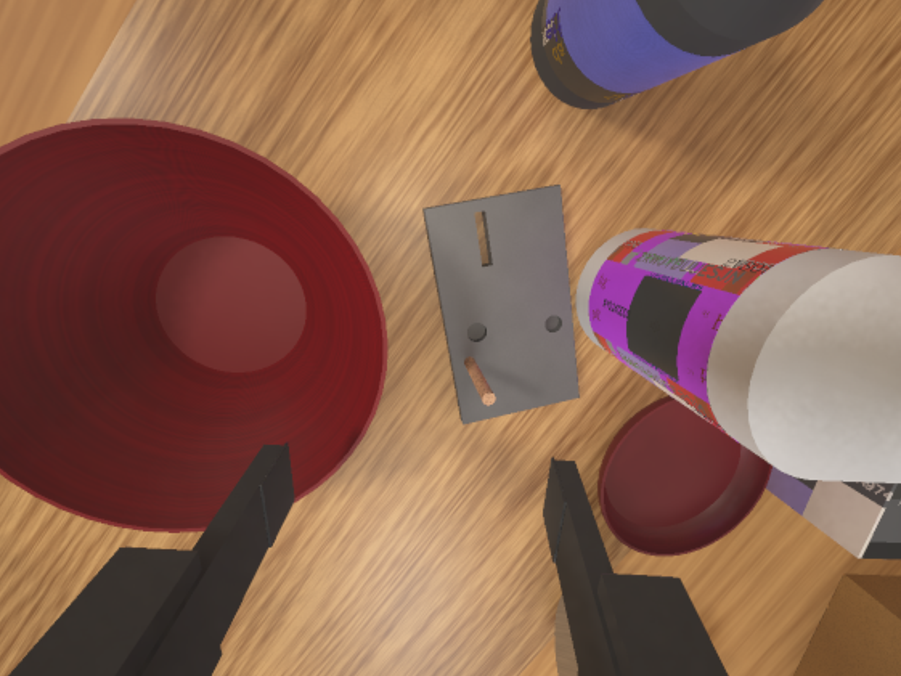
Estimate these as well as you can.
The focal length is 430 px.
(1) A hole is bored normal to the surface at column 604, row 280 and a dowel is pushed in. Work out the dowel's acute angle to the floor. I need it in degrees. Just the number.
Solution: 0
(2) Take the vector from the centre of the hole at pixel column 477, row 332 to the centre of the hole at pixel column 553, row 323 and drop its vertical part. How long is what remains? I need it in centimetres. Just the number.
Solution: 4.0
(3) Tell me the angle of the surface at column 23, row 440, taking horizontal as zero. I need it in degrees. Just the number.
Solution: 65
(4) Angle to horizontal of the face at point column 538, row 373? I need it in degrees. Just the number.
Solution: 0
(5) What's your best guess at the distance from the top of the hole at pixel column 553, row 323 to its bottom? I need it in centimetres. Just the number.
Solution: 0.5
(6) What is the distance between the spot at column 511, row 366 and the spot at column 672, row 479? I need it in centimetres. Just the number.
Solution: 13.3
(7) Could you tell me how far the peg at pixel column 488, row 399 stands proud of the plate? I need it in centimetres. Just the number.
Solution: 4.2
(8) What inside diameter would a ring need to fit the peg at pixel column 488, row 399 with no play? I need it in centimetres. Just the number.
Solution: 0.6
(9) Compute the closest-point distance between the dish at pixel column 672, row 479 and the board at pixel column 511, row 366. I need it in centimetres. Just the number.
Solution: 3.1
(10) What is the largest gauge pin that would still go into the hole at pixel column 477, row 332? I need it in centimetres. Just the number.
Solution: 1.0
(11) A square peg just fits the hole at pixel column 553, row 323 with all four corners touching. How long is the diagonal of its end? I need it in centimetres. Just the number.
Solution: 0.9
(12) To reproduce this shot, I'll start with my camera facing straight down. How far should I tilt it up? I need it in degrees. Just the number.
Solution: 20
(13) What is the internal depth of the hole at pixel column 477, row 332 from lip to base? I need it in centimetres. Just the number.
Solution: 0.4
